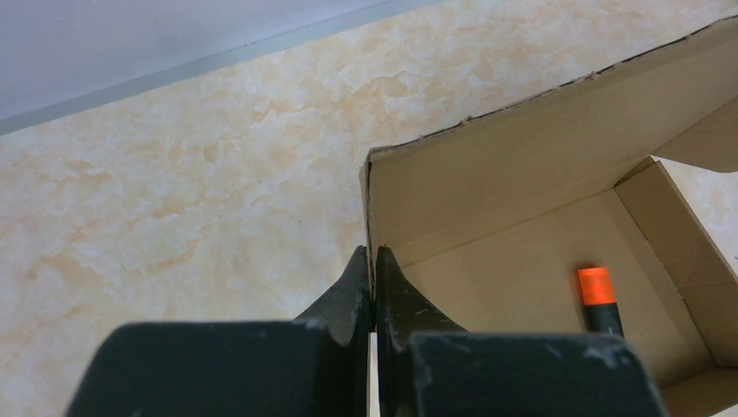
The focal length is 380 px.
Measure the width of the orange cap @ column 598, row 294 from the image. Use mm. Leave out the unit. 25
